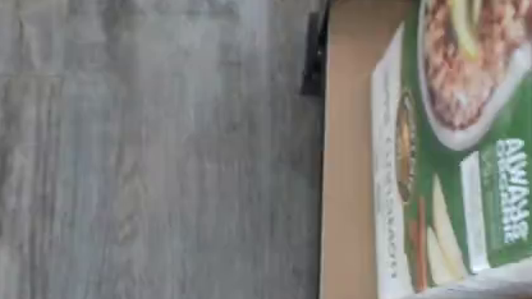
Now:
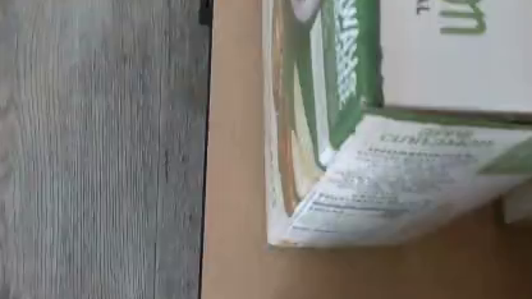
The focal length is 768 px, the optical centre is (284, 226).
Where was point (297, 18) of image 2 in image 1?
[440, 141]
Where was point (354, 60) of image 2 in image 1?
[525, 212]
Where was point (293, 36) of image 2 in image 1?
[432, 150]
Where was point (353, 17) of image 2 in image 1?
[522, 177]
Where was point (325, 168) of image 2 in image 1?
[475, 274]
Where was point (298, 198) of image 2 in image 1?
[433, 284]
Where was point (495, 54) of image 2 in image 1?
out of view
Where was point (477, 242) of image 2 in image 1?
out of view
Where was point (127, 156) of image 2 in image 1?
[237, 215]
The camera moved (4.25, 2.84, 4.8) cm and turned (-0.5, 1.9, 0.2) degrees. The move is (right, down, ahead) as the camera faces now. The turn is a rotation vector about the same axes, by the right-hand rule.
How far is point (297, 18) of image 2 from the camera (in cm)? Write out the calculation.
Match in image 1: (440, 141)
Lens distortion: small
Corrected for the turn = (440, 141) rotated by (0.5, -1.9, -0.2) degrees = (413, 134)
Parallax in x = 413 − 297 = 116 px
Pixels from centre = 413 − 284 = 129 px
Depth = (focal length × move right − pixels from centre × move ahead) / parallax = (768 × 4.25 − 129 × 4.8) / 116 = (3264 − 619.2) / 116 = 2644.8 / 116 = 22.8 cm
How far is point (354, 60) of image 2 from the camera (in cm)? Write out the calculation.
Match in image 1: (525, 212)
Lens distortion: small
Corrected for the turn = (525, 212) rotated by (0.5, -1.9, -0.2) degrees = (497, 205)
Parallax in y = 205 − 60 = 145 px
Pixels from centre = 205 − 226 = -21 px
Depth = (focal length × move down − pixels from centre × move ahead) / parallax = (768 × 2.84 − (-21) × 4.8) / 145 = (2181.12 − (-100.8)) / 145 = 2281.92 / 145 = 15.7 cm
